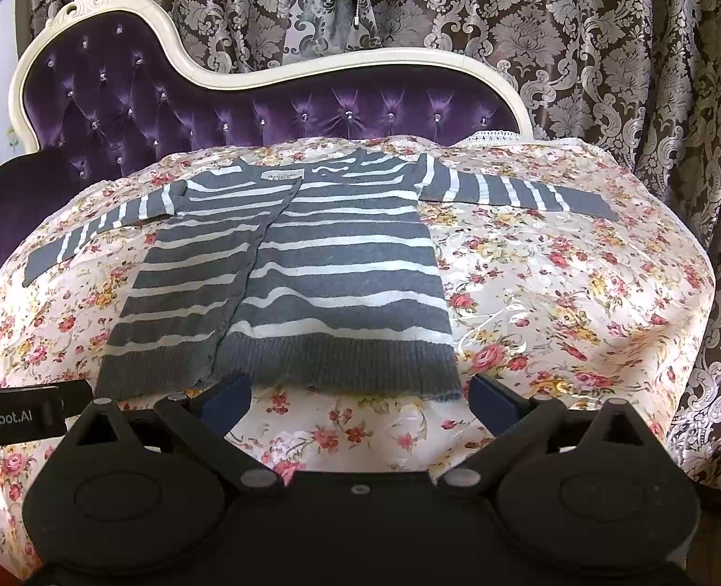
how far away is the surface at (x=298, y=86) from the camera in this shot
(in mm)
It's 621 mm away.

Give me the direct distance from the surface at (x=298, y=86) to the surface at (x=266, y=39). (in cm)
It's about 15.1 cm.

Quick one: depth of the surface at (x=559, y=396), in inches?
I'd say 6.2 in.

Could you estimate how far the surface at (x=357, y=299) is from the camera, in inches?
Estimated at 11.0 in.

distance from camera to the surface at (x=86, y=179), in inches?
Looks like 24.2 in.

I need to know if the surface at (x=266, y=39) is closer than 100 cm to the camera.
Yes

